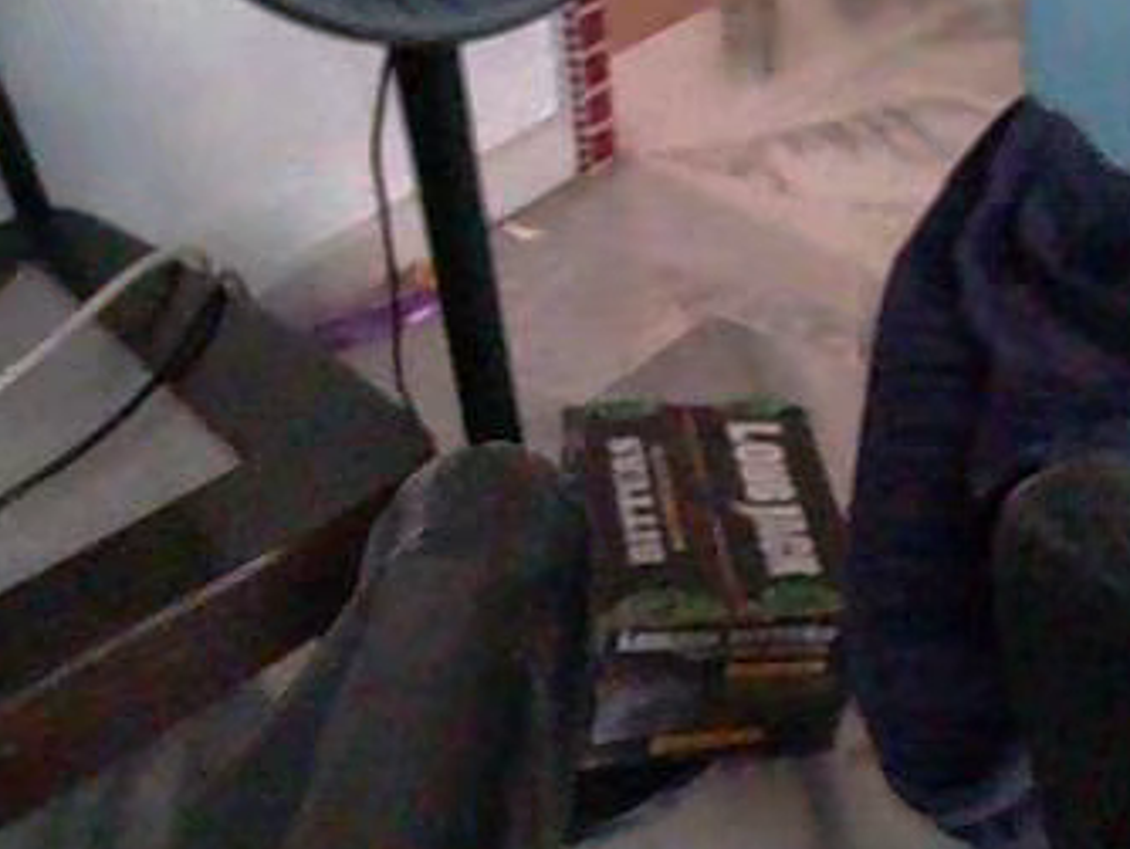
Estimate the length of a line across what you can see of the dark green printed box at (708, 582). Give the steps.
True size ~ 27.7 cm
Endpoints: (694, 406), (722, 754)
Size in the image = sqrt((722 - 694)**2 + (754 - 406)**2) = 349 px
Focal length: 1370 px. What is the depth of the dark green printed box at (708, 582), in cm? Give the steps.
Distance from the camera = focal length * true size / size in the image = 1370 * 27.7 / 349 = 108.7 cm
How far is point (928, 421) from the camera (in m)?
0.338
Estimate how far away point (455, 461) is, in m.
0.096
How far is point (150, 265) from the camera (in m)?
0.778
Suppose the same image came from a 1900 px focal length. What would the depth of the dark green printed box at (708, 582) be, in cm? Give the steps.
Distance from the camera = focal length * true size / size in the image = 1900 * 27.7 / 349 = 150.8 cm
